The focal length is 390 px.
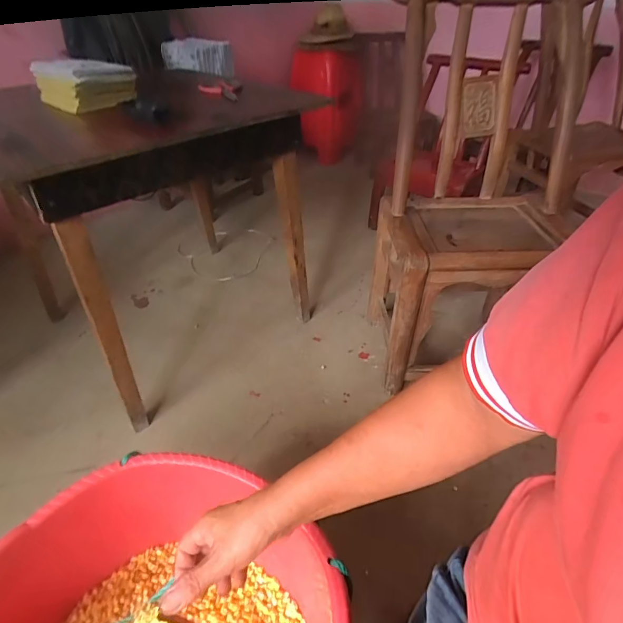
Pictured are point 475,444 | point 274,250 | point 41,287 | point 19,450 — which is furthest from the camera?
point 274,250

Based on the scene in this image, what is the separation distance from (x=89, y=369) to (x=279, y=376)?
1.802ft

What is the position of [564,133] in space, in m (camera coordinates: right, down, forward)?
(0.652, -0.459, 1.018)

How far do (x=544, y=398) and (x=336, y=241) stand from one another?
4.724 feet

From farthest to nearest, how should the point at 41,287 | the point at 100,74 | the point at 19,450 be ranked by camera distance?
1. the point at 41,287
2. the point at 19,450
3. the point at 100,74

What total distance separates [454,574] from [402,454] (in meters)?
0.142

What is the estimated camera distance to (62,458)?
3.075ft

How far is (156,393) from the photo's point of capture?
1.051m

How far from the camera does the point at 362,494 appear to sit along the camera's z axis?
0.371 meters

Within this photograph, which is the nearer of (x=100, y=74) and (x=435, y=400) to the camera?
(x=435, y=400)

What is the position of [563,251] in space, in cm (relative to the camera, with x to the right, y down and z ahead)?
(16.0, -3.8, 25.1)

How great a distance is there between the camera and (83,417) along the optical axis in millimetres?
1029

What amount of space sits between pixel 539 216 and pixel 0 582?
1.226 metres

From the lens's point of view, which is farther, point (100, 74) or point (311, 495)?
point (100, 74)

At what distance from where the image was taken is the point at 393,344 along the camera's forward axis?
95.9 centimetres

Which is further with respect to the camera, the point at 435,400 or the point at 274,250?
the point at 274,250

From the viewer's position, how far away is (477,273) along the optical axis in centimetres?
84.8

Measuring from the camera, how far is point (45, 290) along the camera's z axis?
1.227 m

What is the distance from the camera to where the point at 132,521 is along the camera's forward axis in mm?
651

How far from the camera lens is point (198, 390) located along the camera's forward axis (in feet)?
3.460

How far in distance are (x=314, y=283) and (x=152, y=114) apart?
106.3cm

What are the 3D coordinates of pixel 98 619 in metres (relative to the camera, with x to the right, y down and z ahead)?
(-0.321, 0.464, 0.594)

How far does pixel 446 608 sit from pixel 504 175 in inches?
68.12
